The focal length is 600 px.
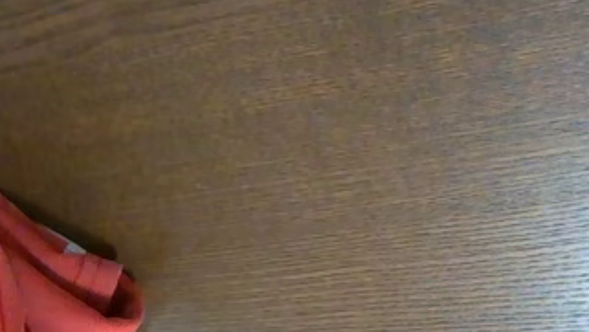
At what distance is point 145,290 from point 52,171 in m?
0.061

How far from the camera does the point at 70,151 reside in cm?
22.9

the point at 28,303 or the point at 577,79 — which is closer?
the point at 577,79

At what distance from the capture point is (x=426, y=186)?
0.204m

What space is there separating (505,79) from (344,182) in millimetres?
63

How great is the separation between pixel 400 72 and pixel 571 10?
0.053 metres

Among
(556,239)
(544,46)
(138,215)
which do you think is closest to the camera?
(544,46)

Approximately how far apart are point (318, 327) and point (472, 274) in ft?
0.211

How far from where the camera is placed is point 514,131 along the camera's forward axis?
0.629 feet

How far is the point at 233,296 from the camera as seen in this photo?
237mm

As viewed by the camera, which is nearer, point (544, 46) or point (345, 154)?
point (544, 46)

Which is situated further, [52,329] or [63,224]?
[63,224]

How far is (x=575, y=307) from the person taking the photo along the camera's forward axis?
0.687 feet

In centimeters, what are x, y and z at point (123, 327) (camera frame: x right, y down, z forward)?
(-6.6, 6.3, 23.0)

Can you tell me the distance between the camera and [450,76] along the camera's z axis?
190 mm

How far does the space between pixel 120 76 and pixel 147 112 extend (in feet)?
0.052

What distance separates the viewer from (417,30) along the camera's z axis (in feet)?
0.613

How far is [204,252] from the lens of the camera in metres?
0.233

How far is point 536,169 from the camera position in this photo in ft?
0.639

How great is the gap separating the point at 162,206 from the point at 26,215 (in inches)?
2.16

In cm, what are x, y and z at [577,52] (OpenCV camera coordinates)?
(8.5, -3.4, 17.9)

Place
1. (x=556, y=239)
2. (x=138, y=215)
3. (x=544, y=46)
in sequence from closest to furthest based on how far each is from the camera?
(x=544, y=46), (x=556, y=239), (x=138, y=215)

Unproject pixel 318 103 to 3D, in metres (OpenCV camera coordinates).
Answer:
(0.008, -0.021, 0.202)
